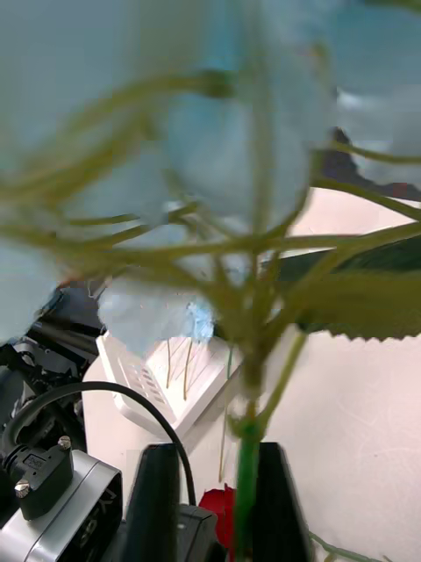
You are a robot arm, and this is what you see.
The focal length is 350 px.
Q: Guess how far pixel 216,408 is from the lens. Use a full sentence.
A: Measured from the camera, pixel 216,408 is 53.2 cm away.
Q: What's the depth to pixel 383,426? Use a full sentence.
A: Pixel 383,426 appears at a camera distance of 35.7 cm.
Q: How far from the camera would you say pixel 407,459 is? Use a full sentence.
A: The range from the camera to pixel 407,459 is 32.6 cm.
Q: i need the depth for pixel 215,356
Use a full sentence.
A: In camera coordinates, pixel 215,356 has a depth of 59.2 cm.
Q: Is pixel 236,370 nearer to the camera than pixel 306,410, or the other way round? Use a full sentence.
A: Comparing pixel 306,410 and pixel 236,370, the smaller distance from the camera belongs to pixel 306,410.
